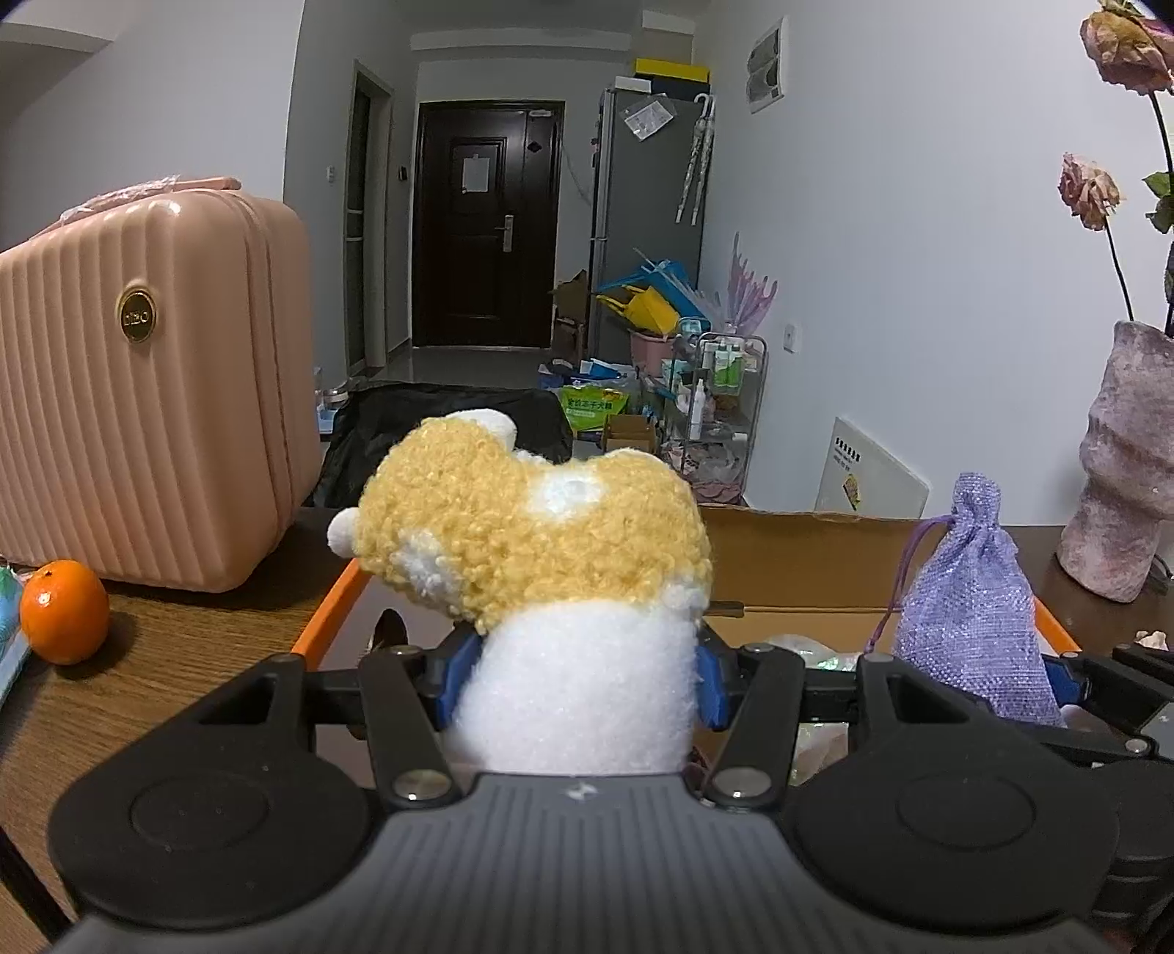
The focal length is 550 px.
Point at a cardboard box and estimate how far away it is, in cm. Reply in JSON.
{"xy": [625, 428], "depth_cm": 213.1}
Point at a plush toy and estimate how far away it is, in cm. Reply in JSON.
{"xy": [580, 571], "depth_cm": 12.1}
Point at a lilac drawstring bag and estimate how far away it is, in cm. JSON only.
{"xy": [968, 610], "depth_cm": 15.5}
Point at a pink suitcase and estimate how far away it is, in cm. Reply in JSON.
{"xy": [161, 455], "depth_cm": 22.4}
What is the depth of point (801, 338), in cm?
151.9
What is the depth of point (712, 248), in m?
2.391
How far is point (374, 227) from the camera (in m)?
3.269
